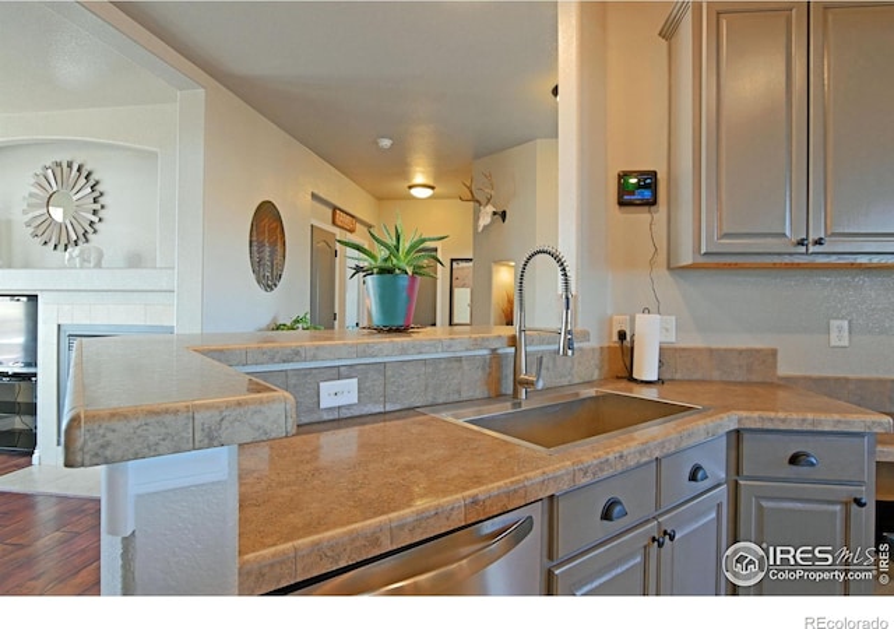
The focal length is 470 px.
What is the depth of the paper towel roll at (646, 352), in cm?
197.5
